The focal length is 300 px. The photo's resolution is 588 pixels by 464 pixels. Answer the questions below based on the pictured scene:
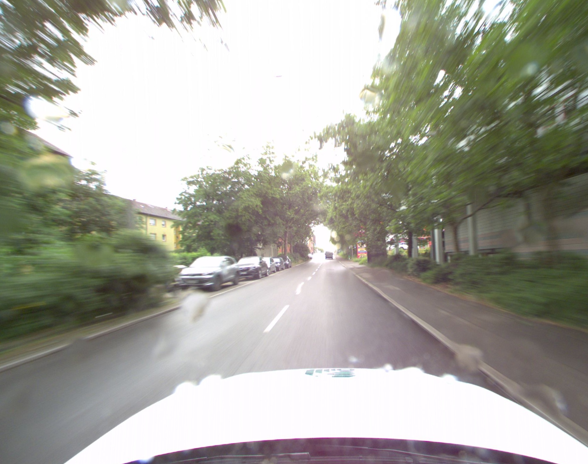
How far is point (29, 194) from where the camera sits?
22.3ft

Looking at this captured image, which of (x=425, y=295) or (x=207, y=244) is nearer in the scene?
(x=425, y=295)

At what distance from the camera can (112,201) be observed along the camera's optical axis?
2929 centimetres

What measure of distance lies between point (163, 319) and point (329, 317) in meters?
4.16

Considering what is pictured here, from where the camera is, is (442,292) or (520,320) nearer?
(520,320)

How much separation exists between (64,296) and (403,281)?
12750 millimetres

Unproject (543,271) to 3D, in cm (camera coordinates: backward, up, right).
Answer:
(-698, -97, 635)

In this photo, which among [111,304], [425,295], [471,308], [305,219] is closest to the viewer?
[471,308]

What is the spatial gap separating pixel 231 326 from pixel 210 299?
469 centimetres

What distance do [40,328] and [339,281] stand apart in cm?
1295

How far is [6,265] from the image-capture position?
4678 millimetres

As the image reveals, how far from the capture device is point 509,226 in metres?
20.2

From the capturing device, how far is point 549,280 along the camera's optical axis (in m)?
6.19

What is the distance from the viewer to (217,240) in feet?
122

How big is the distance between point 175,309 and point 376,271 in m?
16.3

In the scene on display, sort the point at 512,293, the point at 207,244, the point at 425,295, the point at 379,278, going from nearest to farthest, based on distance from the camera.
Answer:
the point at 512,293 → the point at 425,295 → the point at 379,278 → the point at 207,244

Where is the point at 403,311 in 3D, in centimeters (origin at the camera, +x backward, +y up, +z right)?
(-764, -208, 293)

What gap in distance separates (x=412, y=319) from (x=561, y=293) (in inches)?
114

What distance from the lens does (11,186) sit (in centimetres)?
576

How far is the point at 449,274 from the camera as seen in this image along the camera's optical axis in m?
11.1

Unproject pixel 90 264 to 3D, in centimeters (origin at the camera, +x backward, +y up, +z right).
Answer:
(-696, -72, -430)

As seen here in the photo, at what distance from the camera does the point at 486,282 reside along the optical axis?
7878mm
